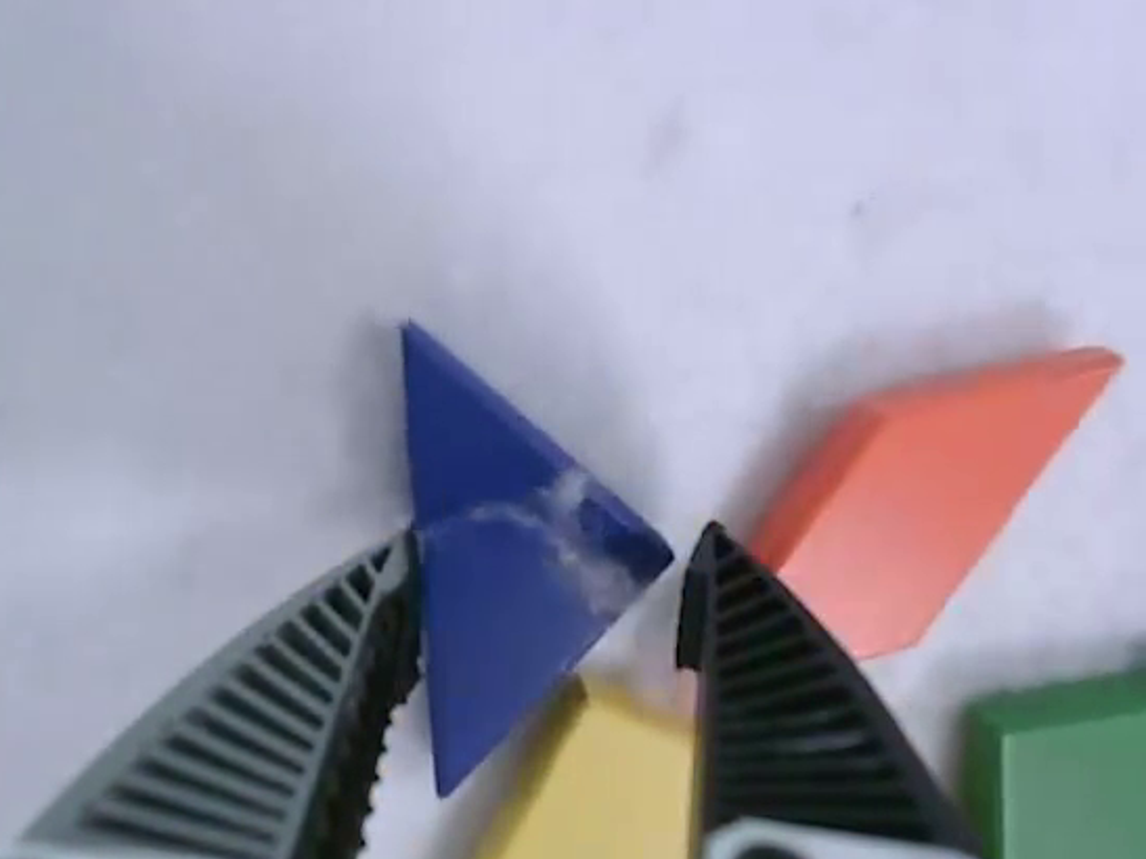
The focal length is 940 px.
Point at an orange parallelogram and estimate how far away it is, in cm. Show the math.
Location: (916, 489)
Edge pixels: (852, 405), (1006, 521)
Size in pixels = √((1006 - 852)² + (521 - 405)²) = 193 px
Actual size ≈ 2.5 cm
Depth = focal length × actual size / size in pixels = 940 × 2.5 / 193 = 12.2 cm
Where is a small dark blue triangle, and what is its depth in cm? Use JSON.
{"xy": [505, 564], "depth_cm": 11.9}
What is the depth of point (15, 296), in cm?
12.2
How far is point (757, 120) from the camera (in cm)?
12.1
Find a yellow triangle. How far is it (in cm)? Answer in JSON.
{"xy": [593, 805], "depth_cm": 13.1}
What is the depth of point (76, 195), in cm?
11.9
